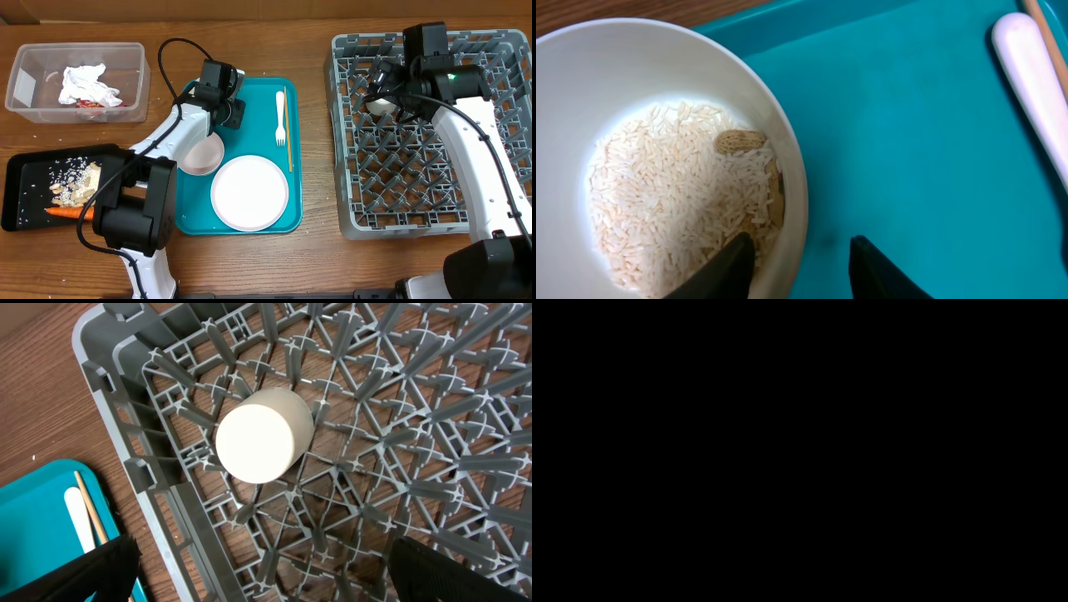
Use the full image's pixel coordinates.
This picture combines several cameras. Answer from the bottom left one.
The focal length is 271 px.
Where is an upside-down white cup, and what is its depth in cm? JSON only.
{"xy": [264, 436], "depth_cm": 18.3}
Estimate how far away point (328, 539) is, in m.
0.284
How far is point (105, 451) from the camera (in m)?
0.332
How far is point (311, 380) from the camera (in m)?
0.299
